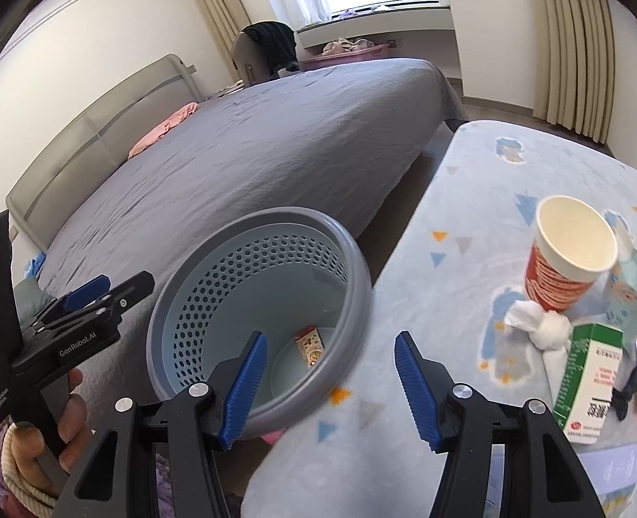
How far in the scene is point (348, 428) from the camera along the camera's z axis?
161 mm

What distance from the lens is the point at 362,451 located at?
0.481 ft

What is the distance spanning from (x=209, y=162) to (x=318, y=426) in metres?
0.548

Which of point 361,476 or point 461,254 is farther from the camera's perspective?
point 461,254

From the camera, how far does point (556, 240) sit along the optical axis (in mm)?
134

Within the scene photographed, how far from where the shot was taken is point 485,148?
0.322 metres

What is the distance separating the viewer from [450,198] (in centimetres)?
27.4

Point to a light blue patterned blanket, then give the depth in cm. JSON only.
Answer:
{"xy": [460, 206], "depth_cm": 26.3}

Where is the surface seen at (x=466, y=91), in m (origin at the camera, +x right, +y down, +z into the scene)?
(0.994, -1.181, 1.370)

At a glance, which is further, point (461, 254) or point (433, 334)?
point (461, 254)

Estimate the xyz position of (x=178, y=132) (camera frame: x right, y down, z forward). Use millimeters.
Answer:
(-774, -704, 1208)

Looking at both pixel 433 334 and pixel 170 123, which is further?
pixel 170 123

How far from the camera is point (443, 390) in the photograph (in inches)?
2.85

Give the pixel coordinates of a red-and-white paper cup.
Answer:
[568, 258]

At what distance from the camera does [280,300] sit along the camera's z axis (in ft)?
1.418

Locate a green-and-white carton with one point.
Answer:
(589, 381)

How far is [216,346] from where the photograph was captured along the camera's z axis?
0.367m

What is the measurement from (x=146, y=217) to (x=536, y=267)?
2.025 feet

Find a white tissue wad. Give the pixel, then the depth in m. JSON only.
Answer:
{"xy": [542, 324], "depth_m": 0.137}

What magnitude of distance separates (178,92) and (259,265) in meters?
2.249

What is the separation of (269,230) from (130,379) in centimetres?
30.9
